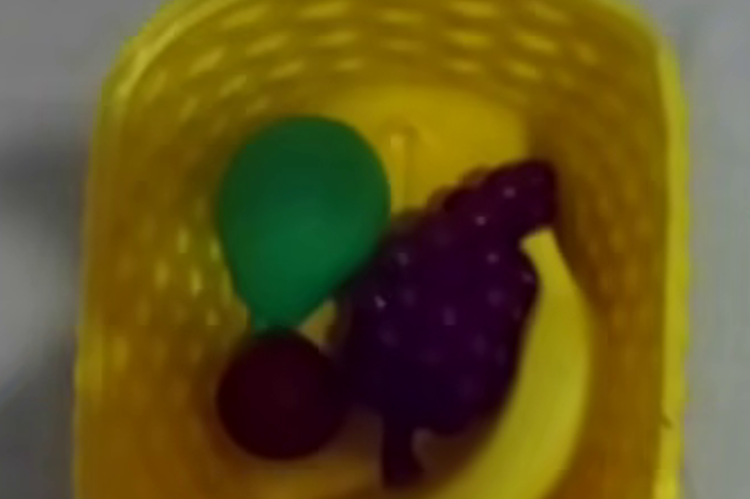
Reading the picture downward from its upper edge, which comes last, the red fruit at 276,394 or the pear? the red fruit
A scanner reads this picture one horizontal line at a time, beginning with the top line. Which of the pear or the red fruit at 276,394 does it reach first? the pear
Which direction, right or left, would you tug the basket at 649,231 to get it nearer the middle of the image? left
Which side of the pear, right or left in the camera view, faces away from the banana? left
For the slowest grab of the basket at 649,231, should the gripper parked at the left or right edge of the picture be used? left
If the red fruit at 276,394 were shoved sideways into the banana, which side of the red fruit at 276,394 would take the hit, left or right, as the camera sees it? right
